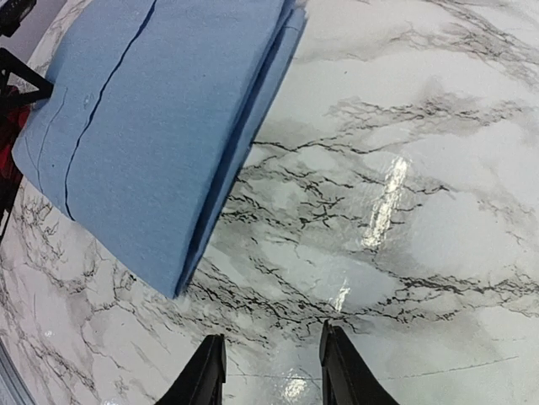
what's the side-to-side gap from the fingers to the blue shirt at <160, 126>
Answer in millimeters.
left by 68mm
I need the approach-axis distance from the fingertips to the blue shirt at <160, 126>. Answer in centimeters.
roughly 12.1cm
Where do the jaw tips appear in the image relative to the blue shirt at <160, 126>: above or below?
below
